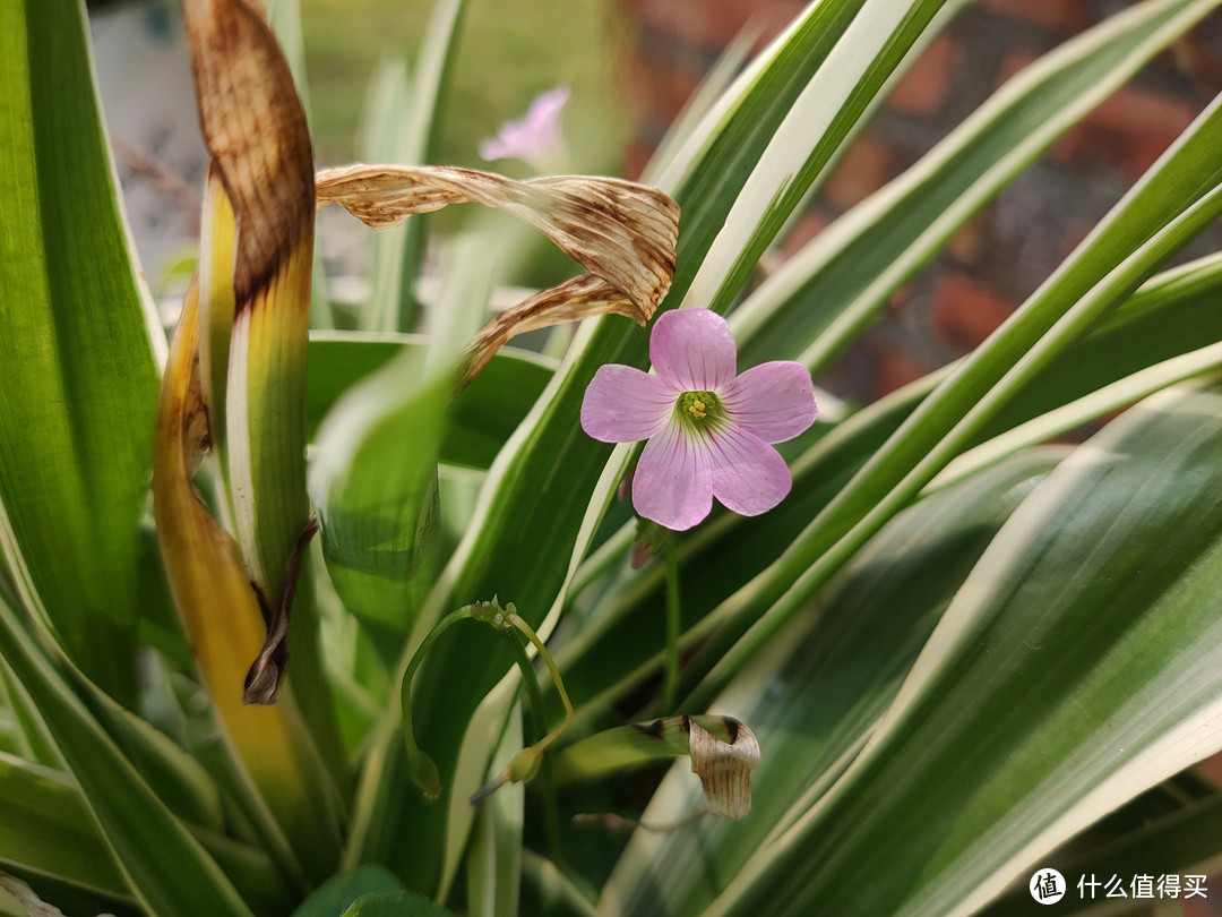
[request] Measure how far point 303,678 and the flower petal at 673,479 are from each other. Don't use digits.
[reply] three inches
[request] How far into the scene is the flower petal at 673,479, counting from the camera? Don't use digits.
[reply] six inches
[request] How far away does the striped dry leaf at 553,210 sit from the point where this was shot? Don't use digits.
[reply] six inches
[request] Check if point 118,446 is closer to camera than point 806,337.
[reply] yes
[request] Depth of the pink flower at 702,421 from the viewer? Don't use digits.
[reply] six inches
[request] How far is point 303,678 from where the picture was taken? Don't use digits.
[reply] seven inches
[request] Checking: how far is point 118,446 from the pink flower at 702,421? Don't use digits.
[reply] three inches
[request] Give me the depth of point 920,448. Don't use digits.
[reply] seven inches
